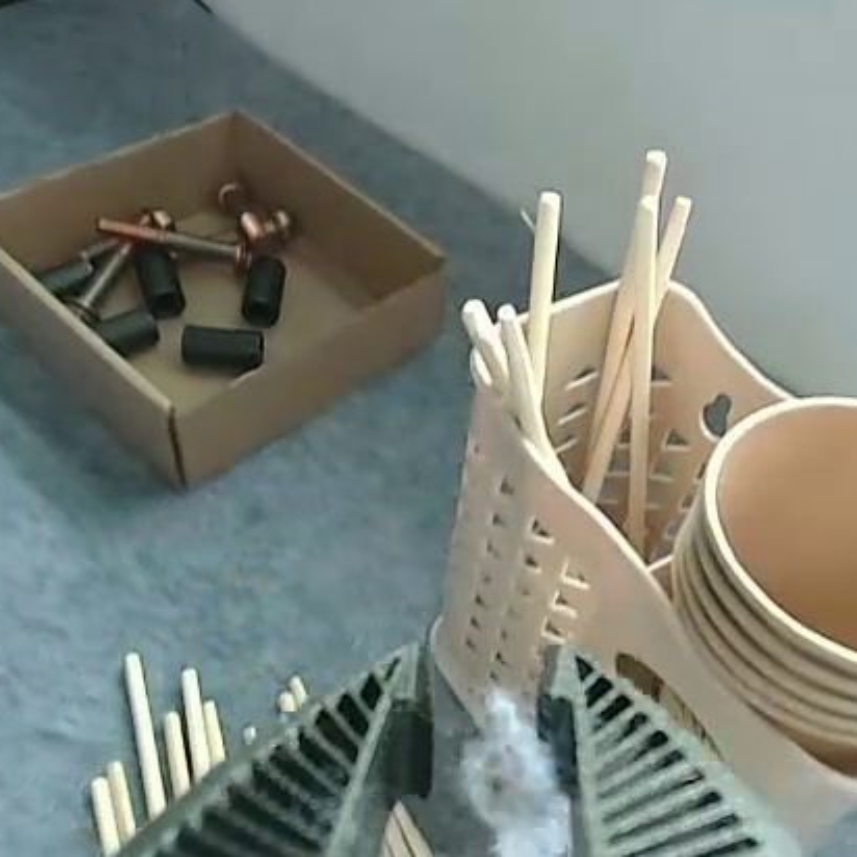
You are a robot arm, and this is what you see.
If this photo were printed on thin paper and viewed from the front, which side would the brown cardboard box near (211, 421) be on, left or right?
Left.
Which side edge of the image is the brown cardboard box near (211, 421) not close to, right or left?
Right.
